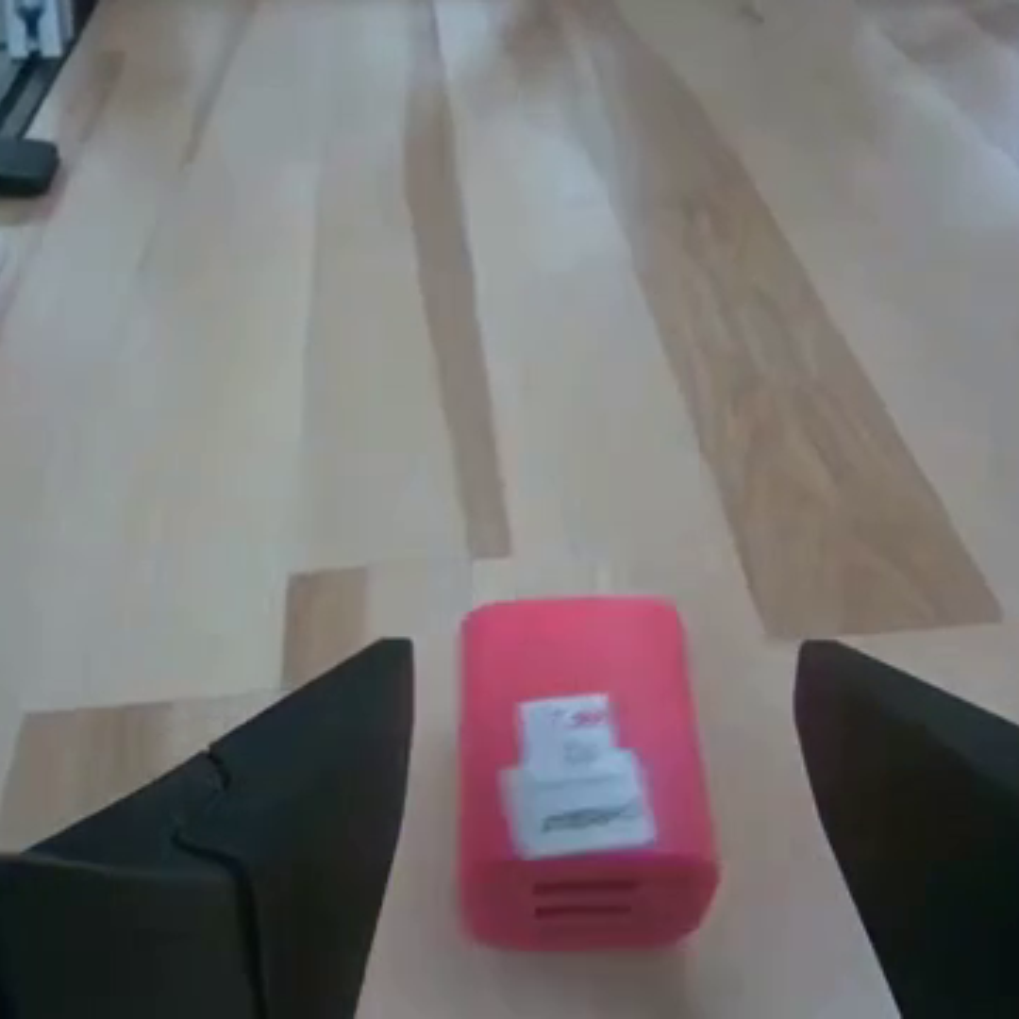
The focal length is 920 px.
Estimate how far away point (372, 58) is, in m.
0.350
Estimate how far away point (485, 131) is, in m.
0.307
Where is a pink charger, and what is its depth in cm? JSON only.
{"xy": [590, 864], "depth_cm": 10.8}
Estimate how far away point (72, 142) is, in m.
0.302
